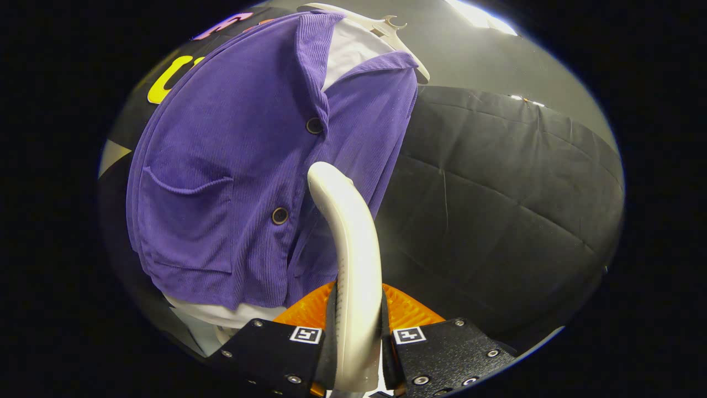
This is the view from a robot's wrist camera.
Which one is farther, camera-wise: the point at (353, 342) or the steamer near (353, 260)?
The steamer near (353, 260).
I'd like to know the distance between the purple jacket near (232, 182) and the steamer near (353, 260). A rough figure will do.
13 centimeters.
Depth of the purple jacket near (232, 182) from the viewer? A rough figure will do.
14 centimeters.
